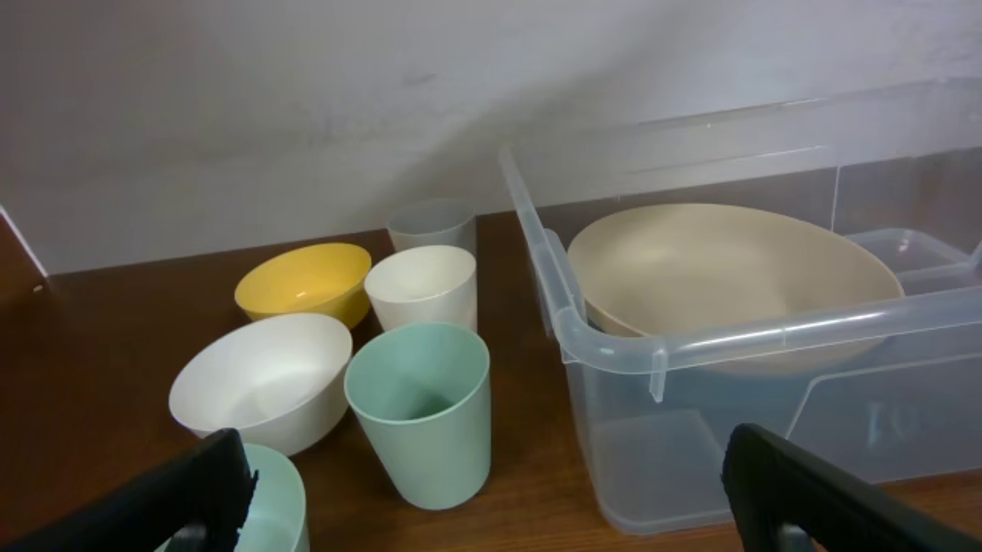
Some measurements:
<question>In this image, is the green cup narrower than 130 mm? (Y/N)</question>
<answer>Y.</answer>
<question>What's the overall length of the green cup?</question>
<answer>98 mm.</answer>
<question>Is the container seen at (856,161) nearer the camera than the green cup, or is it the reverse?</question>
<answer>The green cup.</answer>
